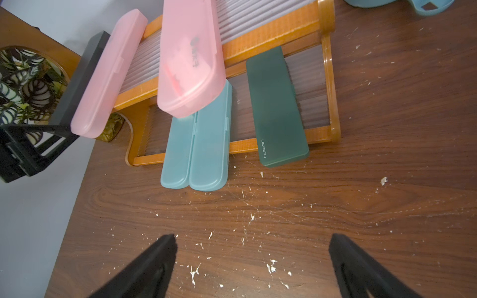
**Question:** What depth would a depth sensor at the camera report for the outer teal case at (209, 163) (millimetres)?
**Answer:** 296

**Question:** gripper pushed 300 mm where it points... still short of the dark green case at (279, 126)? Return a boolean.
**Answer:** false

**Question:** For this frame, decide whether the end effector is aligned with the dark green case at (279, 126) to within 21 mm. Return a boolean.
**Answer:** false

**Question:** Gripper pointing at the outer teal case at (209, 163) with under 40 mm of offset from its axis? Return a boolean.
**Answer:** false

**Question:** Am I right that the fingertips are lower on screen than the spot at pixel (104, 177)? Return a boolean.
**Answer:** true

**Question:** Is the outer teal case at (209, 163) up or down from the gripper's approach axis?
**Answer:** down

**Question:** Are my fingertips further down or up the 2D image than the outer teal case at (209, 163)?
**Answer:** down

